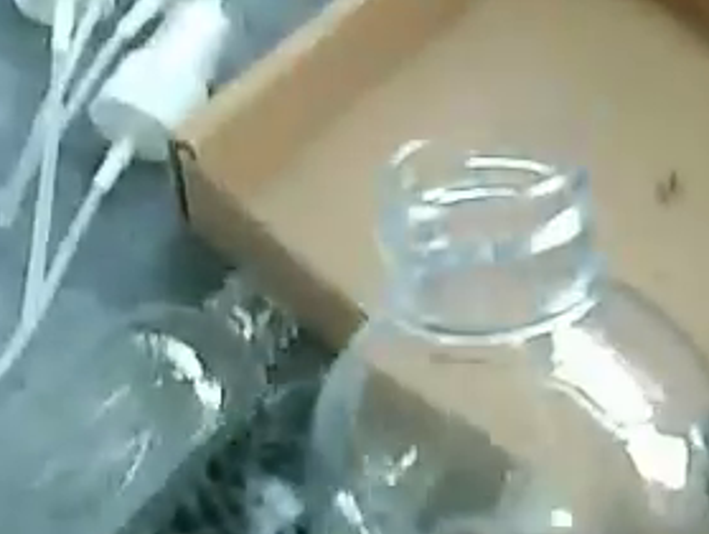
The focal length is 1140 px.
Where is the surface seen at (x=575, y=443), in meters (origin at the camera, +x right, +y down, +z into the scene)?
(0.020, 0.016, 0.102)

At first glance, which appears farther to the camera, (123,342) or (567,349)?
(123,342)

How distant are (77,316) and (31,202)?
3.1 cm

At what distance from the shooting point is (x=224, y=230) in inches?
10.01

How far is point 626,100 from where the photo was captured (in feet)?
0.988

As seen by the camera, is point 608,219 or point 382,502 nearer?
point 382,502

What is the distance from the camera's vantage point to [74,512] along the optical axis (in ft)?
0.816

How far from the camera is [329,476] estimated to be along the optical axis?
111mm

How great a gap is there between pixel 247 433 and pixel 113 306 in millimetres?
159

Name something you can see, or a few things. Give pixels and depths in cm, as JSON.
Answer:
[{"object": "bottle", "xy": [494, 405], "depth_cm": 10.3}]

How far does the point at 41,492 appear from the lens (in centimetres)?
25.0

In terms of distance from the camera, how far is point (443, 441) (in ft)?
0.343

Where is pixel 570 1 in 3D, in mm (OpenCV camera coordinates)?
(60, -75, 315)

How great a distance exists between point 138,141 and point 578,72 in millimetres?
115

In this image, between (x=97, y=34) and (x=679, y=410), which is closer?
(x=679, y=410)

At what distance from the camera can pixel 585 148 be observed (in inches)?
11.54

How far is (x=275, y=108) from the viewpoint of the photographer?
25.9cm

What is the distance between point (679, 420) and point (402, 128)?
197 millimetres
